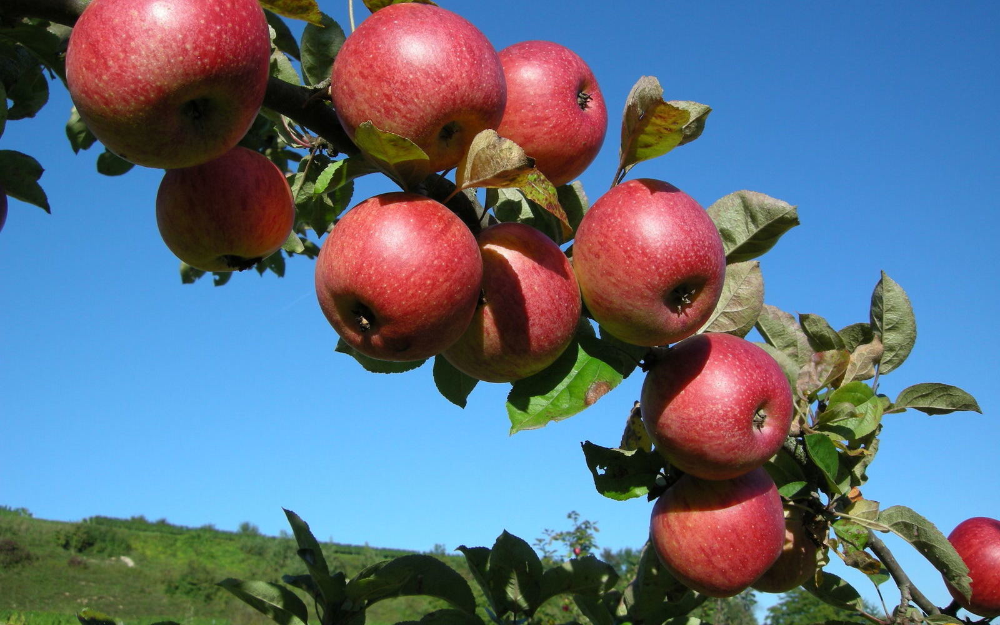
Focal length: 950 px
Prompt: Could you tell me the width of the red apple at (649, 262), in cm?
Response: about 7.6 cm

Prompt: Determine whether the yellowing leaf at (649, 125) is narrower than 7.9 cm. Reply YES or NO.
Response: YES

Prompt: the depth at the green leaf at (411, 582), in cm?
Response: about 56.1 cm

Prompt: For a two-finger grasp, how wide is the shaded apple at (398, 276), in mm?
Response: about 68 mm

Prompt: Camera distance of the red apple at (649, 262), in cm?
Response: about 42.6 cm

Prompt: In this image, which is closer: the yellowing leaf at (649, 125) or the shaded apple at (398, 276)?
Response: the shaded apple

